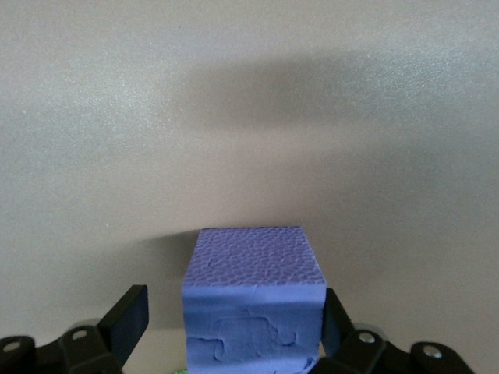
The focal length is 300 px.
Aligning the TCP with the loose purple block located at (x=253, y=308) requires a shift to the right.
